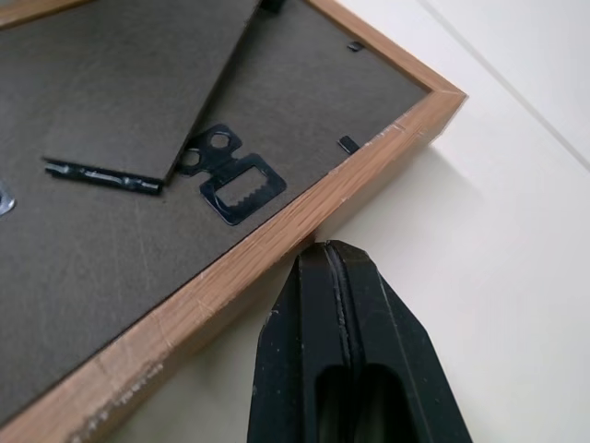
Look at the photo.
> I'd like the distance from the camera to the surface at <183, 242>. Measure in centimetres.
9 centimetres, roughly.
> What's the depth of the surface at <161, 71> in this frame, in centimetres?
Estimated at 11 centimetres.
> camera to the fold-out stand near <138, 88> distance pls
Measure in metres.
Roughly 0.11 metres from the viewpoint.
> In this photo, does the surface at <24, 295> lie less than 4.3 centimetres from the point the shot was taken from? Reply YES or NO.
NO
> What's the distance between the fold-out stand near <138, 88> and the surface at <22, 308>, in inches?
Somewhere around 3 inches.
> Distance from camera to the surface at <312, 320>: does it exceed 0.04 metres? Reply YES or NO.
YES
